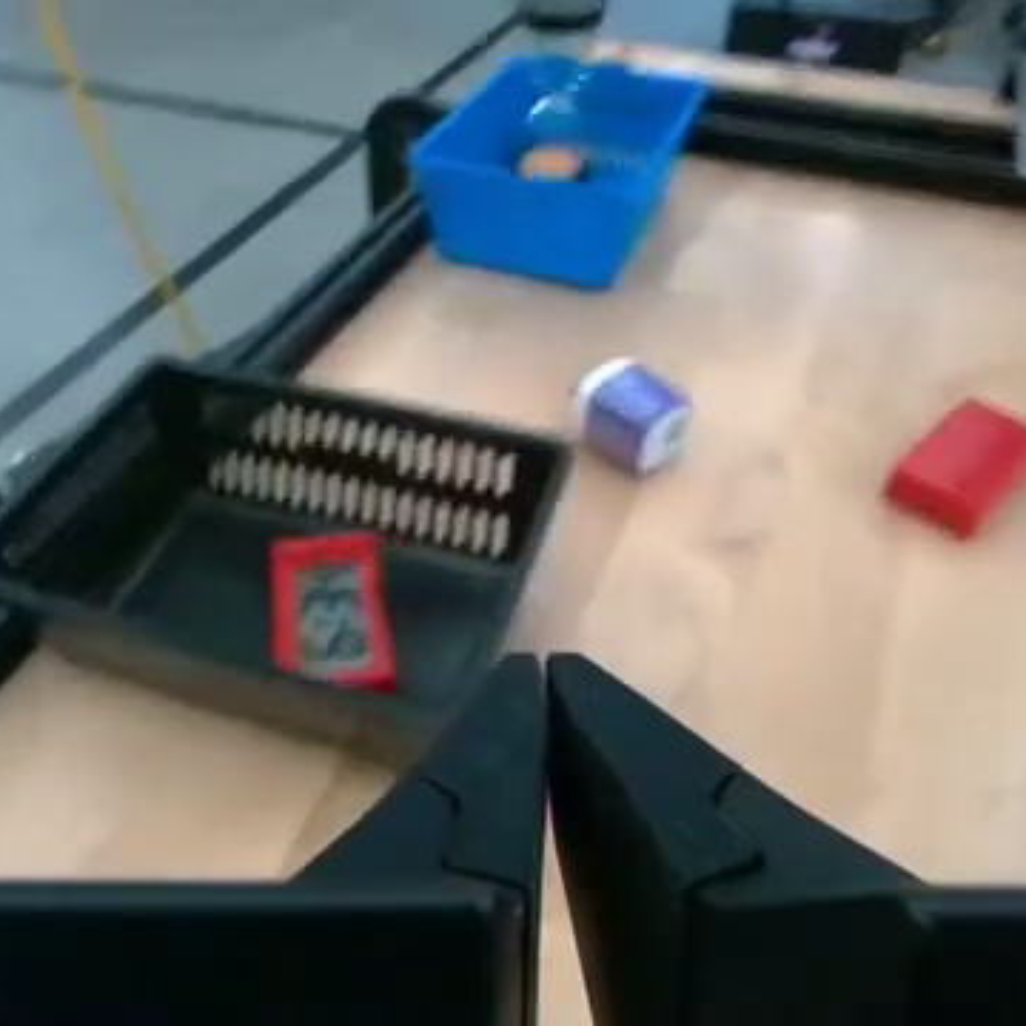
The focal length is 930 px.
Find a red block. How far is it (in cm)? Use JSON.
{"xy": [964, 468], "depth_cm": 33.3}
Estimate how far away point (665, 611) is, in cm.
30.8
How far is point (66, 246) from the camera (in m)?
2.146
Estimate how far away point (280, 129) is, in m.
2.641
